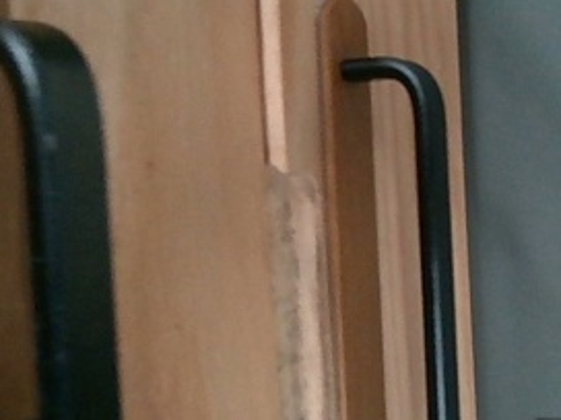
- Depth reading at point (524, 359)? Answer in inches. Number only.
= 14.3
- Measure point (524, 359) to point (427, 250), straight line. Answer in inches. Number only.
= 5.2
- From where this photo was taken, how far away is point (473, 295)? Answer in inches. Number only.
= 14.8
